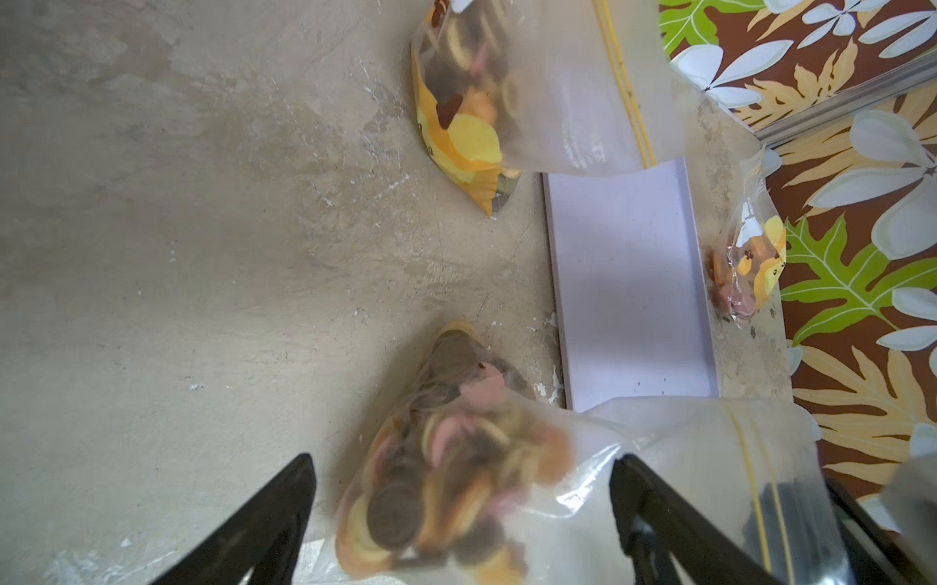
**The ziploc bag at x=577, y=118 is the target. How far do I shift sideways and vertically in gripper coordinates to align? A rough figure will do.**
Right 56 mm; up 85 mm

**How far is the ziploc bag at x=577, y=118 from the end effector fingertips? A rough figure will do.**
157 mm

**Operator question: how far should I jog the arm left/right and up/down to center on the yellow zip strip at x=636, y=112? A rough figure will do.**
Right 74 mm; up 88 mm

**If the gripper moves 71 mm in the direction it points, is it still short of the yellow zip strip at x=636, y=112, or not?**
Yes

